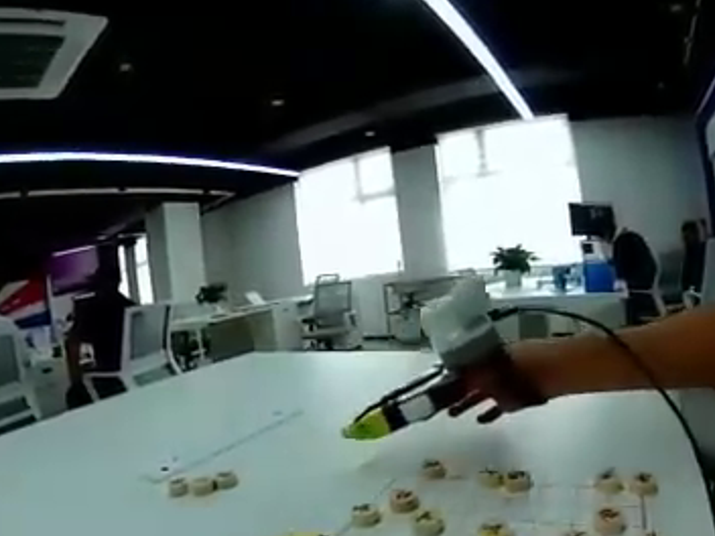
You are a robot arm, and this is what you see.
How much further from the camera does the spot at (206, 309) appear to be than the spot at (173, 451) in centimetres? 420.4 centimetres
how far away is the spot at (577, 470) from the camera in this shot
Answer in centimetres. 34.8 centimetres
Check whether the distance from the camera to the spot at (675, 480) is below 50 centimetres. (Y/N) Y
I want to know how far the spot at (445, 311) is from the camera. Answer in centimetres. 41.4 centimetres
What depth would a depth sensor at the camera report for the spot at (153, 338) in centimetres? 229.8 centimetres
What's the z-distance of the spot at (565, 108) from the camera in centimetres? 421.6 centimetres
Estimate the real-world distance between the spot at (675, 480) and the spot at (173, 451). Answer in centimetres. 62.2 centimetres
